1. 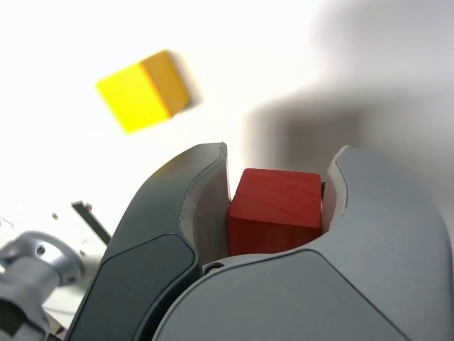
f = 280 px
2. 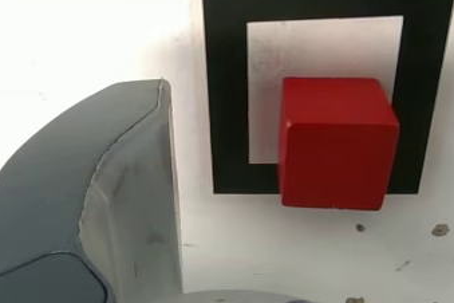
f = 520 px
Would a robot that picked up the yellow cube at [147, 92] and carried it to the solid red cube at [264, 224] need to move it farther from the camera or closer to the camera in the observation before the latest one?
Closer.
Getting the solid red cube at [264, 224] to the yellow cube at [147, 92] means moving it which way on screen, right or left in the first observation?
Left.
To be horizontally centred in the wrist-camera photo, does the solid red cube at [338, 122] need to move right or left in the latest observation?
Left.
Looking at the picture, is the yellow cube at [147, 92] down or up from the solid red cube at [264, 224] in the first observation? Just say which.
Up.
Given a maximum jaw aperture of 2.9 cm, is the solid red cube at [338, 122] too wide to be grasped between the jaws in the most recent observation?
Yes.
